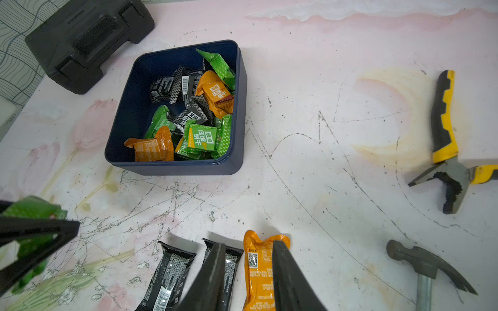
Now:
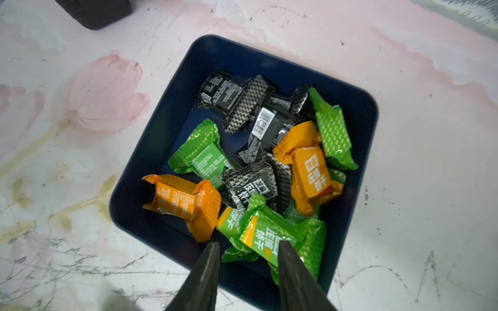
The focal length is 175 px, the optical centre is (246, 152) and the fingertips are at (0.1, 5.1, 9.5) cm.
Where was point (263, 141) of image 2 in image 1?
[189, 94]
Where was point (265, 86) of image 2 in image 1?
[184, 68]
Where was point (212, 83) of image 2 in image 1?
[156, 84]
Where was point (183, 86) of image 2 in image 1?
[139, 93]
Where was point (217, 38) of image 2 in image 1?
[147, 54]
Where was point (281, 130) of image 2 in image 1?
[195, 82]
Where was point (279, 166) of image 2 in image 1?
[198, 98]
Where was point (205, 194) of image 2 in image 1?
[164, 138]
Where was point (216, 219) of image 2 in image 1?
[173, 147]
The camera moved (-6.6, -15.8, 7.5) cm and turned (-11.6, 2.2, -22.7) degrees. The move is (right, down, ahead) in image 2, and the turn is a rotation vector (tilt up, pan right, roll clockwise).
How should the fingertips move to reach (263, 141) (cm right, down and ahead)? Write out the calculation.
Match in image 1: (189, 94)
Lens distortion: small
With the camera's turn undone = (189, 94) rotated by (11.6, -2.2, 22.7) degrees = (213, 29)
Parallax in y = 29 - 141 = -112 px
Pixels from centre = 29 - 152 = -123 px
Depth = (focal length * move down - pixels from centre * move ahead) / parallax = (175 * (-15.8) - (-123) * 7.5) / (-112) = (-2765 - (-922.5)) / (-112) = -1842.5 / (-112) = 16.5 cm
Right of the camera = (x - centre x) * depth / focal length = (263 - 246) * 16.5 / 175 = 1.6 cm
Down from the camera = (y - centre y) * depth / focal length = (141 - 152) * 16.5 / 175 = -1.0 cm
Offset = (right, down, depth) - fingertips = (1.6, -1.0, 16.5) - (0.1, 5.1, 9.5) = (1.5, -6.1, 7.0) cm
Between the fingers? no
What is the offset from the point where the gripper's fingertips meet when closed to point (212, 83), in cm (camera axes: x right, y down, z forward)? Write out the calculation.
Match in image 1: (156, 84)
Lens distortion: small
With the camera's turn undone = (156, 84) rotated by (11.6, -2.2, 22.7) degrees = (181, 1)
Parallax in y = 1 - 83 = -82 px
Pixels from centre = 1 - 152 = -151 px
Depth = (focal length * move down - pixels from centre * move ahead) / parallax = (175 * (-15.8) - (-151) * 7.5) / (-82) = (-2765 - (-1132.5)) / (-82) = -1632.5 / (-82) = 19.9 cm
Right of the camera ~ -3.8 cm
Down from the camera ~ -7.3 cm
Offset = (right, down, depth) - fingertips = (-3.8, -7.3, 19.9) - (0.1, 5.1, 9.5) = (-3.9, -12.4, 10.4) cm
Between the fingers? no
